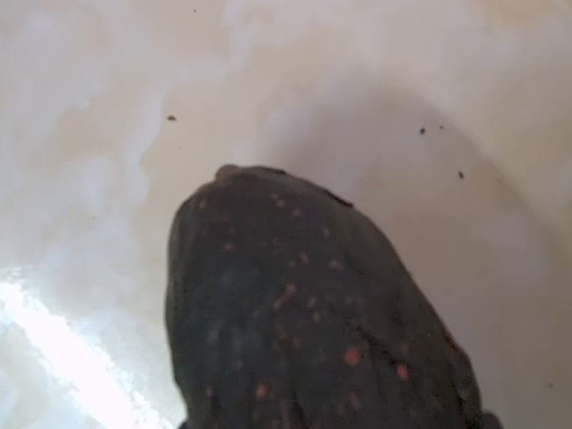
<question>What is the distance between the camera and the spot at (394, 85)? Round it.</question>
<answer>approx. 5 inches</answer>
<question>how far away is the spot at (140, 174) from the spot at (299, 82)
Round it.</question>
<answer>approx. 2 inches</answer>
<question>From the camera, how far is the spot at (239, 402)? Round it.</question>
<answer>approx. 3 inches</answer>
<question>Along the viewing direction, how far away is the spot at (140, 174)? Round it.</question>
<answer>approx. 6 inches</answer>
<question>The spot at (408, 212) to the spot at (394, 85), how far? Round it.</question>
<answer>approx. 1 inch</answer>
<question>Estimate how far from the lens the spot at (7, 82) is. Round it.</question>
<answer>approx. 6 inches</answer>
